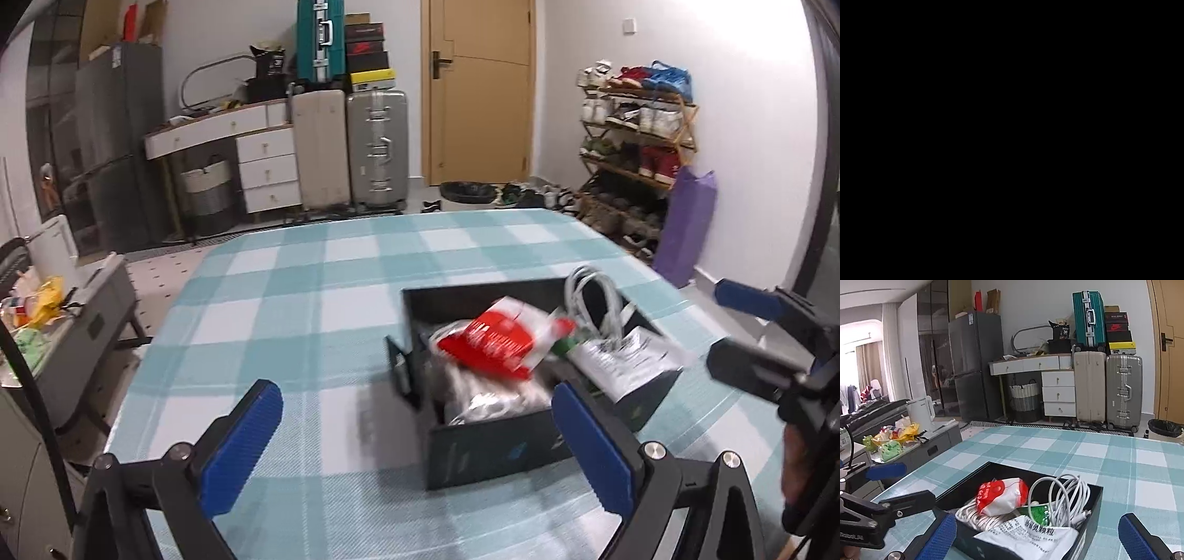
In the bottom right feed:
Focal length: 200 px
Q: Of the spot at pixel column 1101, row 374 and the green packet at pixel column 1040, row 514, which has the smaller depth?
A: The green packet at pixel column 1040, row 514.
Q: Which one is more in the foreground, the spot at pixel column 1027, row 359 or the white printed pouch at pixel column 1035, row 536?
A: The white printed pouch at pixel column 1035, row 536.
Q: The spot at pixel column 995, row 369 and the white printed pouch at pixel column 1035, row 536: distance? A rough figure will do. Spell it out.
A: Two hundred twenty-seven centimetres.
